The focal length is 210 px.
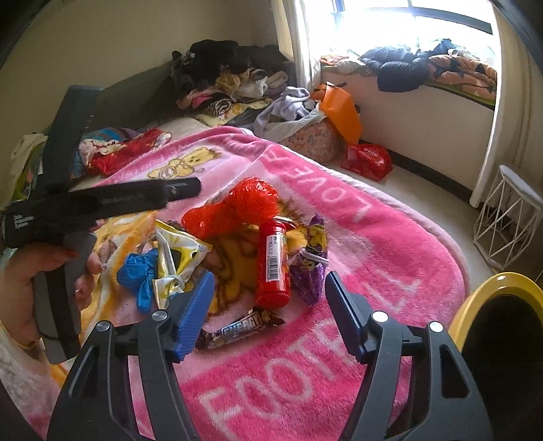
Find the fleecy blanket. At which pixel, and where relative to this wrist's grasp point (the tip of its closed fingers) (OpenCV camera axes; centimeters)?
(390, 258), offset (13.3, 0.4, 7.5)

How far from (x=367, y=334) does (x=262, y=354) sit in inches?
4.52

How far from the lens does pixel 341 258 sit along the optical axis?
225 millimetres

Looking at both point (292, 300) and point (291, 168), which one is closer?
point (292, 300)

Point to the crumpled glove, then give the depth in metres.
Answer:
(139, 275), 0.195 metres

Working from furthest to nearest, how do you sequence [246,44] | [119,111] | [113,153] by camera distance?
[246,44] → [119,111] → [113,153]

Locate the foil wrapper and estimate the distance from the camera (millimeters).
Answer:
(310, 268), 185 millimeters

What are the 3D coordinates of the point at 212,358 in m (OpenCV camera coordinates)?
(-0.051, 0.118, 0.148)

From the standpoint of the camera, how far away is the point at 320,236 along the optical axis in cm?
18.8

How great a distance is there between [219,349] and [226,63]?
1.74m

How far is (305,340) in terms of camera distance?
0.16 metres

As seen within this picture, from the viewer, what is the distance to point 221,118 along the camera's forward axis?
1.42 m

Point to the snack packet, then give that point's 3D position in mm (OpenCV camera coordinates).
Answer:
(174, 258), at (-108, 41, 215)

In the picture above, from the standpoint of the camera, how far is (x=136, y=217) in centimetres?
33.8

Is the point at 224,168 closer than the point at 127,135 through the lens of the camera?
Yes

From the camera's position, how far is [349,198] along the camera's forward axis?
0.28 meters

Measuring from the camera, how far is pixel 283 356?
148 millimetres

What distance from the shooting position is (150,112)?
1569mm

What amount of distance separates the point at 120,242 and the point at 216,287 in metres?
0.19

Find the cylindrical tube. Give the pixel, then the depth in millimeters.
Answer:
[273,265], 187 millimeters

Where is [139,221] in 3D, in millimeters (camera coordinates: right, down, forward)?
(-233, -2, 319)

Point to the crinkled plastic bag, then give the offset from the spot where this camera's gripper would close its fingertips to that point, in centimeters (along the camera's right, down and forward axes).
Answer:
(237, 207), offset (-3.8, -5.3, 10.0)

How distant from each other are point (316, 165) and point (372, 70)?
129.1 cm
